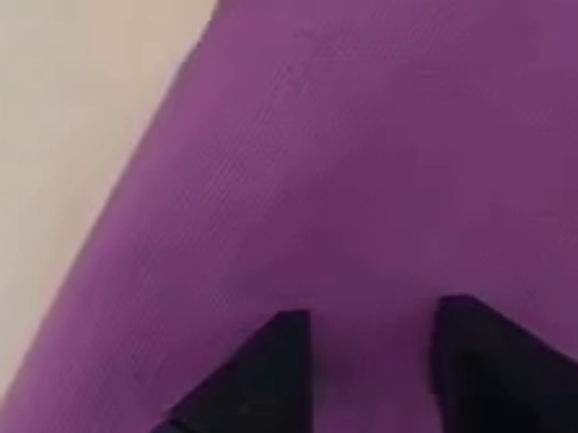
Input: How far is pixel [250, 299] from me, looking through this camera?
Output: 10.8cm.
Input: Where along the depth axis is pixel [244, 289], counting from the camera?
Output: 10.8cm.
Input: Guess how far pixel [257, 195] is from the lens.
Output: 10.7cm.
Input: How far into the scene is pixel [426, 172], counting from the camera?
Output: 10.5cm.
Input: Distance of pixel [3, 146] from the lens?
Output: 11.4cm.
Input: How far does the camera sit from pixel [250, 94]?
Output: 10.7cm.
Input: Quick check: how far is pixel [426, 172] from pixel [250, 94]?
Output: 2.4cm.
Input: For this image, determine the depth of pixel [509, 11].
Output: 10.4cm.
